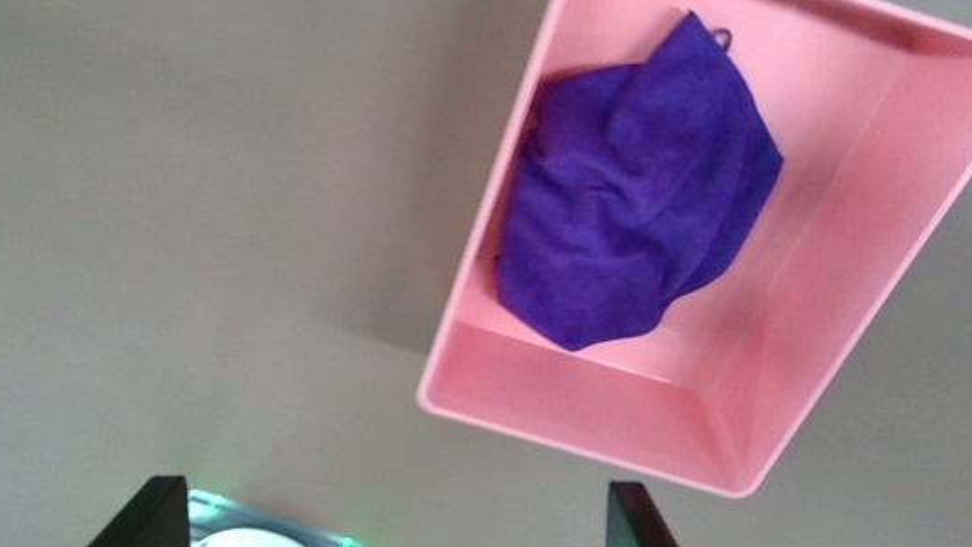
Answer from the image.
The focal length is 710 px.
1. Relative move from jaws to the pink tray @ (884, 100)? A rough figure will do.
Right by 12 in, then up by 4 in, then forward by 12 in
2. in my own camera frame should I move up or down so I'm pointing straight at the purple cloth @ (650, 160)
Up
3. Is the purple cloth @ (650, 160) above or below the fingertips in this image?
Above
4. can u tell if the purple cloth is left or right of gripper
Right
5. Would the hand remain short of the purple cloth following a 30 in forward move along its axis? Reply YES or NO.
NO
